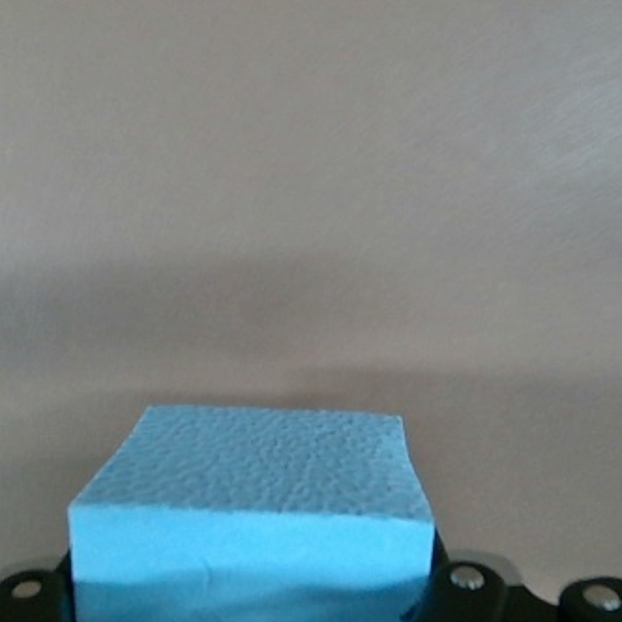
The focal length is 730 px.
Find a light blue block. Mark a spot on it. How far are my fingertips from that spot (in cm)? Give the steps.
Where the fingertips would meet: pixel (265, 512), depth ≈ 16.4 cm
Light blue block: pixel (253, 544), depth ≈ 11.0 cm
Ahead = object depth − fingertip depth = 11.0 − 16.4 = -5.4 cm
Right of the fingertips ≈ 0.2 cm
Down from the fingertips ≈ -1.5 cm
Total distance = √(ahead² + right² + down²) = √((-5.4)² + 0.2² + (-1.5)²) = 5.6 cm
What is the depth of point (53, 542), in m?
0.227
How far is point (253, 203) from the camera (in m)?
0.218
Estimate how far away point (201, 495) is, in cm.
11.6
